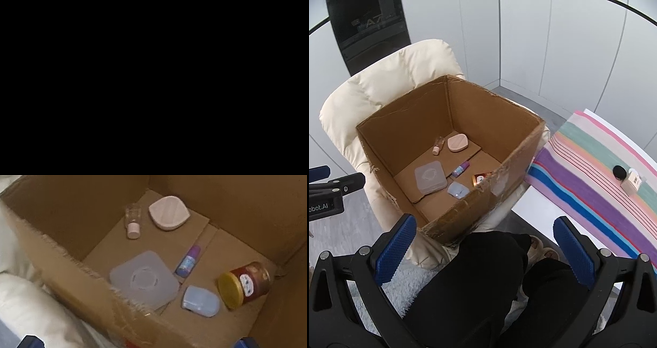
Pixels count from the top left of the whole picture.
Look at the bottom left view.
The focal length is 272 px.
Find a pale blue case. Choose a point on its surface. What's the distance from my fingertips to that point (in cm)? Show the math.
Where the fingertips would meet: pixel (137, 338), depth ~ 13.1 cm
Pale blue case: pixel (201, 303), depth ~ 38.6 cm
Forward = object depth - fingertip depth = 38.6 - 13.1 = 25.5 cm
Right of the fingertips ~ 9.3 cm
Down from the fingertips ~ 1.7 cm
Straight-line distance = sqrt(forward**2 + right**2 + down**2) = sqrt(25.5**2 + 9.3**2 + 1.7**2) = 27.2 cm
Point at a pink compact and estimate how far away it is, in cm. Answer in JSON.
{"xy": [170, 212], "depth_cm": 45.4}
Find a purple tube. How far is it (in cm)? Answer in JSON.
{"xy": [188, 262], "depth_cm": 42.1}
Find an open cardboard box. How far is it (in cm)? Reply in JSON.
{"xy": [228, 181], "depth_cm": 37.8}
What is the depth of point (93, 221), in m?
0.391
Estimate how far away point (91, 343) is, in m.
0.295
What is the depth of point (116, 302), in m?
0.192
